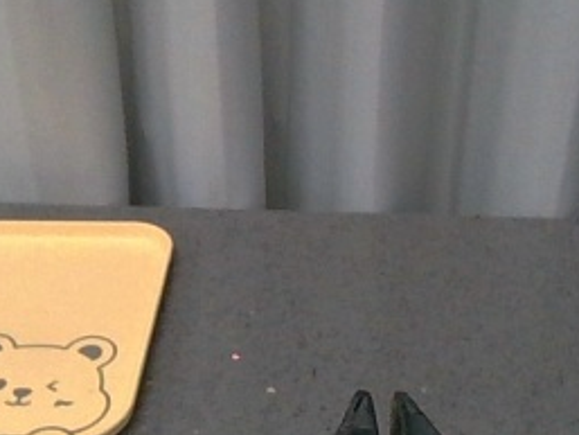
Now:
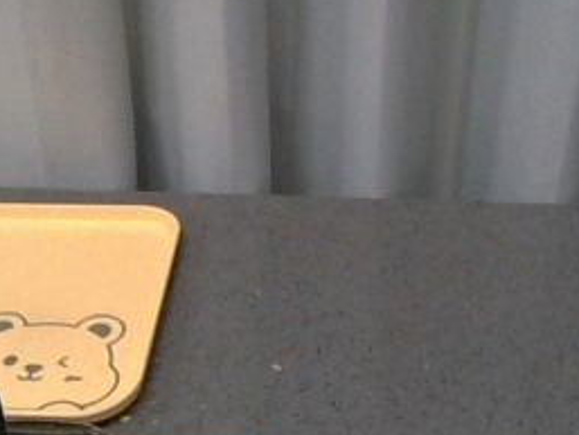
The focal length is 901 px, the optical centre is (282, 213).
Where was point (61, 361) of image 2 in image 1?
[51, 385]
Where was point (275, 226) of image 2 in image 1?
[270, 242]
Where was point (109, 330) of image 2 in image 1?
[99, 352]
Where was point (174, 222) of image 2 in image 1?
[166, 238]
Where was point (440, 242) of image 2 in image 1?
[437, 258]
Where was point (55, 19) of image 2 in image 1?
[44, 32]
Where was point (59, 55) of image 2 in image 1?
[49, 69]
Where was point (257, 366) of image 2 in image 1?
[252, 389]
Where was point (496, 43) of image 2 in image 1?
[494, 55]
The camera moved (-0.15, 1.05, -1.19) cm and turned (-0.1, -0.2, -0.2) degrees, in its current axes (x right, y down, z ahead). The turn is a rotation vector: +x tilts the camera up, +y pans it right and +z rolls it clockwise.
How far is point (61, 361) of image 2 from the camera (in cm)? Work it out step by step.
In image 1: (51, 385)
Lens distortion: small
Corrected for the turn = (51, 385) rotated by (0.1, 0.2, 0.2) degrees = (54, 382)
Shift in y = 382 − 361 = 21 px
Pixels from centre = 382 − 213 = 169 px
Depth = (focal length × move down − pixels from centre × move ahead) ÷ shift = (901 × 1.05 − 169 × (-1.19)) ÷ 21 = (946.05 − (-201.11)) ÷ 21 = 1147.16 ÷ 21 = 54.6 cm
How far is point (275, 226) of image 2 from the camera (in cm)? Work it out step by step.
In image 1: (270, 242)
Lens distortion: small
Corrected for the turn = (270, 242) rotated by (0.1, 0.2, 0.2) degrees = (273, 240)
Shift in y = 240 − 226 = 14 px
Pixels from centre = 240 − 213 = 27 px
Depth = (focal length × move down − pixels from centre × move ahead) ÷ shift = (901 × 1.05 − 27 × (-1.19)) ÷ 14 = (946.05 − (-32.13)) ÷ 14 = 978.18 ÷ 14 = 69.9 cm
